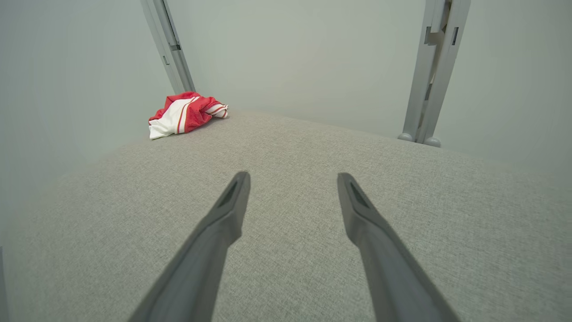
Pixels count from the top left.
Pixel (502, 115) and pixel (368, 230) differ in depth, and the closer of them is pixel (368, 230).
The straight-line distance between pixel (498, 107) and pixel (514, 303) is 51.0 cm.
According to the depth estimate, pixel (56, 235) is 28.1 cm from the camera.
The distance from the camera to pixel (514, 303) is 14.8 cm.
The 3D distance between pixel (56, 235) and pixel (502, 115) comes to 85.1 cm.
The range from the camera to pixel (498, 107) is 48.0 cm.
